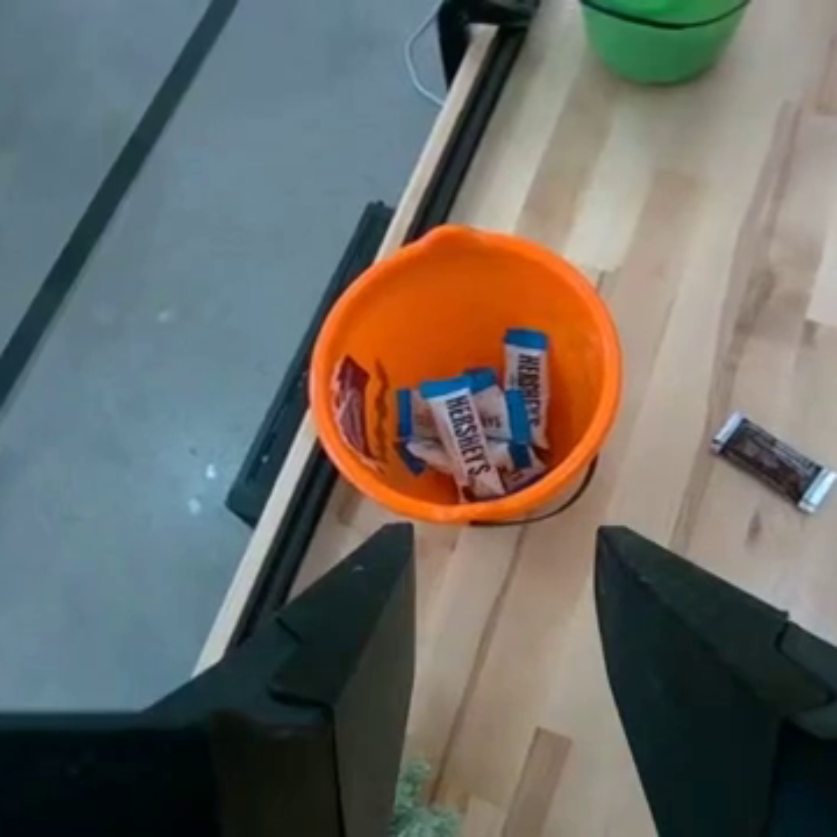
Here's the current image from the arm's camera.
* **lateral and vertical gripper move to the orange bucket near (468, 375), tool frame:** 1 cm right, 8 cm down
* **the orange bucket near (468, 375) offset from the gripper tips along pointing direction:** 36 cm
